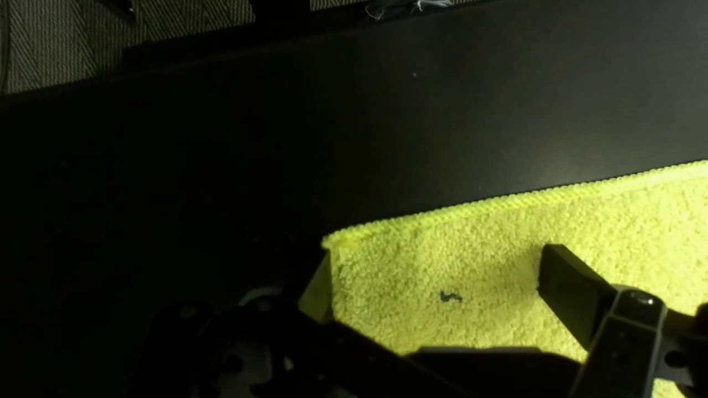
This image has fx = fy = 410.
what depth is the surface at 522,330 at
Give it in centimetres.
About 16.4 cm from the camera.
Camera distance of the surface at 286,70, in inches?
The depth is 5.5 in.
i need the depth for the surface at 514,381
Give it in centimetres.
Maybe 8.6 cm.
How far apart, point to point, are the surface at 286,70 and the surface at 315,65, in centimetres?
Best guess: 1.0 cm.
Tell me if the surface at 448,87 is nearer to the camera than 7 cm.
No.
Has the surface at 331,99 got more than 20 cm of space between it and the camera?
No.
